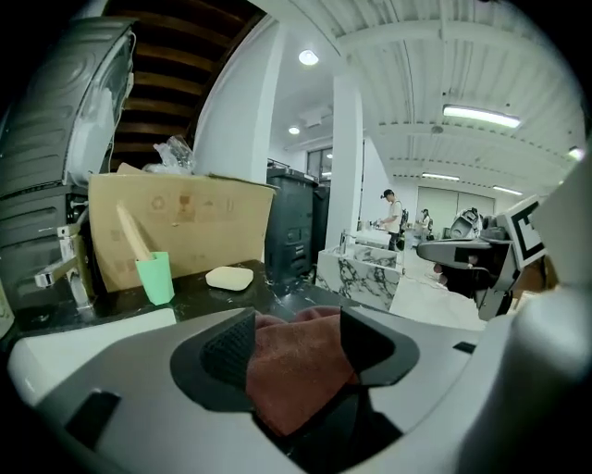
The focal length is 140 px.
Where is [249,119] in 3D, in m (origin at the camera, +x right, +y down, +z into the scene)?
(-0.264, -0.657, 0.617)

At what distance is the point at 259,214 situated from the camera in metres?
0.46

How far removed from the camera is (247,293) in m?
0.29

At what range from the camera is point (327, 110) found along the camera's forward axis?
4341 millimetres

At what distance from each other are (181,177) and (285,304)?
1.181 feet

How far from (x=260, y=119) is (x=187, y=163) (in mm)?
474

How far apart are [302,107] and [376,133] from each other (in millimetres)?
3469

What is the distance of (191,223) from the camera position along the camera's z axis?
29.6 centimetres

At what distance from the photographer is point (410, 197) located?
14.721ft

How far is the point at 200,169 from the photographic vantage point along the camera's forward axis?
1.23 meters

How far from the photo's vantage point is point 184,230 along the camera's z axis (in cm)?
28.9

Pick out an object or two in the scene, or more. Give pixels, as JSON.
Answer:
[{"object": "towel", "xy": [297, 380]}]

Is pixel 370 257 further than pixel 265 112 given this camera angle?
Yes

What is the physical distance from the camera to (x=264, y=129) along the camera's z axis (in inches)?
24.54

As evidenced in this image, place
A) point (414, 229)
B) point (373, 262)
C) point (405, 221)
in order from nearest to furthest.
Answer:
1. point (373, 262)
2. point (405, 221)
3. point (414, 229)

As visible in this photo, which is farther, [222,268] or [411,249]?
[411,249]

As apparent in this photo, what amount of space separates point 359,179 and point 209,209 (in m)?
1.28

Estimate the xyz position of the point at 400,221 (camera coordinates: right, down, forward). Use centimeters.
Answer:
(211.2, -33.3, 244.8)
